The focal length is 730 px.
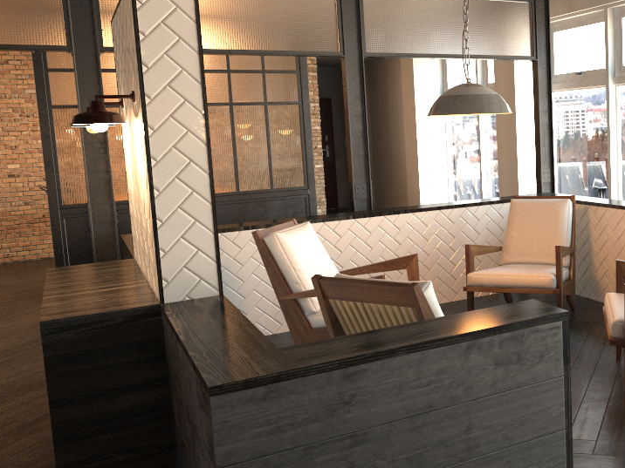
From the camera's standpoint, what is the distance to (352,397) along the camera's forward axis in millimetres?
2255

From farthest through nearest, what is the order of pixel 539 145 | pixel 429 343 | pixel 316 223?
1. pixel 539 145
2. pixel 316 223
3. pixel 429 343

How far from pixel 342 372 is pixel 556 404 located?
81 cm

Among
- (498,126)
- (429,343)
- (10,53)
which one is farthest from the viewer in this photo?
(10,53)

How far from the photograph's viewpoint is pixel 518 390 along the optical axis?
7.93ft

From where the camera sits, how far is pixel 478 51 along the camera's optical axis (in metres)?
6.79

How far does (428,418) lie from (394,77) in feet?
33.4

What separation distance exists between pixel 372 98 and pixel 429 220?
7401 mm

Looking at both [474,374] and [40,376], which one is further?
[40,376]

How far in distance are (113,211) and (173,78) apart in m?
3.10

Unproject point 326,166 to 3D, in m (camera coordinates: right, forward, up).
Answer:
(0.28, 14.11, 1.25)

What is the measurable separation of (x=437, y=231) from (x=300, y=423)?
4003mm

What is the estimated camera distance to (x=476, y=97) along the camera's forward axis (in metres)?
4.03

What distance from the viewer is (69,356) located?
3205mm

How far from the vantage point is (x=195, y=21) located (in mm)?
3167

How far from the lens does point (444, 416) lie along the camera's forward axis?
7.71 feet

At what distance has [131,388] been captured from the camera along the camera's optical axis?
3275mm

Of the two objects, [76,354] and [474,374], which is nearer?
[474,374]

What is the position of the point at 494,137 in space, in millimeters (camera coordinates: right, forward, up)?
(2309, 9323, 1269)

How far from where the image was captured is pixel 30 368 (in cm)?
564

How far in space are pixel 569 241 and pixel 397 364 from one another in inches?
135

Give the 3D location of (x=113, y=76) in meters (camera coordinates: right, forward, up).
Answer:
(-1.62, 7.04, 1.37)

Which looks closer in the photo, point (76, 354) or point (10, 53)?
point (76, 354)
